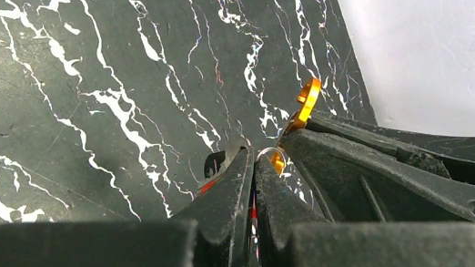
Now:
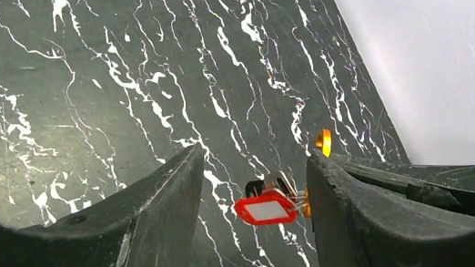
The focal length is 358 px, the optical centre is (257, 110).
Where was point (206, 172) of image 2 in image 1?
[130, 133]
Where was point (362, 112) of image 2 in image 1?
[328, 54]
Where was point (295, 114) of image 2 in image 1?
[250, 56]
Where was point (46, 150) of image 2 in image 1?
out of view
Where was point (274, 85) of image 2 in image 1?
[226, 18]
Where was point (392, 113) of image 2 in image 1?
[360, 55]
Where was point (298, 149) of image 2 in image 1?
[252, 99]
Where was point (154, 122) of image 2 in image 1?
[52, 68]
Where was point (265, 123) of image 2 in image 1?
[211, 67]
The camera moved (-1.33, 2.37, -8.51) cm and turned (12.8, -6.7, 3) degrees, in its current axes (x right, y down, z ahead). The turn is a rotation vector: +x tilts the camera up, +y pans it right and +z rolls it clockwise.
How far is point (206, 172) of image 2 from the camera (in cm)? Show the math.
In image 1: (130, 133)
Lens distortion: small
Corrected for the turn = (130, 133) rotated by (-12.8, 6.7, -3) degrees = (175, 219)
Disparity in y = 219 - 172 = 47 px
Pixels from centre = 219 - 110 = 109 px
Depth = (focal length × move down - pixels from centre × move ahead) / disparity = (358 × 2.37 - 109 × (-8.51)) / 47 = (848.46 - (-927.59)) / 47 = 1776.05 / 47 = 37.8 cm
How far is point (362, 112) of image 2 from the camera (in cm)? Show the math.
In image 1: (328, 54)
Lens distortion: small
Corrected for the turn = (328, 54) rotated by (-12.8, 6.7, -3) degrees = (371, 129)
Disparity in y = 129 - 112 = 17 px
Pixels from centre = 129 - 110 = 19 px
Depth = (focal length × move down - pixels from centre × move ahead) / disparity = (358 × 2.37 - 19 × (-8.51)) / 17 = (848.46 - (-161.69)) / 17 = 1010.15 / 17 = 59.4 cm
